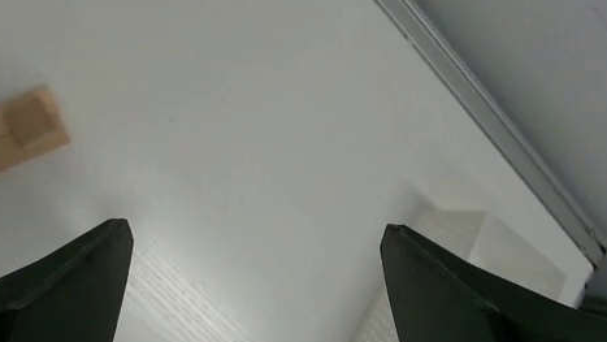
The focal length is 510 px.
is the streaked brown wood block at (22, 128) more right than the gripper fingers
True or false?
False
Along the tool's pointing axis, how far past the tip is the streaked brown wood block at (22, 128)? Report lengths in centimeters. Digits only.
19.5
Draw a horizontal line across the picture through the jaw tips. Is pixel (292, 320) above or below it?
Below
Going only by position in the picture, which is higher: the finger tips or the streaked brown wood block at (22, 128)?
The streaked brown wood block at (22, 128)
